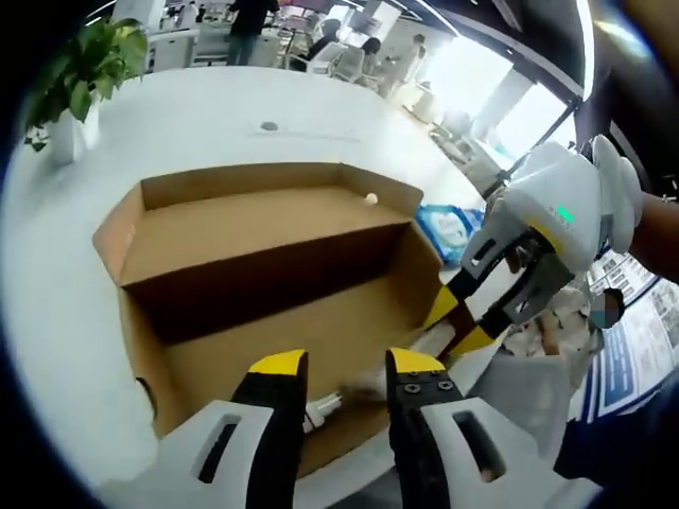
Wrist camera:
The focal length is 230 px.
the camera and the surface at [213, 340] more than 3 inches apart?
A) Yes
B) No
A
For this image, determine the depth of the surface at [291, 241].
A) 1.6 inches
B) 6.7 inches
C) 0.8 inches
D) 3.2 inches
B
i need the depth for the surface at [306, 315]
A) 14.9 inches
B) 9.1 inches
B
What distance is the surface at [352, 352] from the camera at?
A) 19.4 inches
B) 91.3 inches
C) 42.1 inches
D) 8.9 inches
D
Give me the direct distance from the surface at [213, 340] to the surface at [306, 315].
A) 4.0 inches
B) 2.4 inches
A
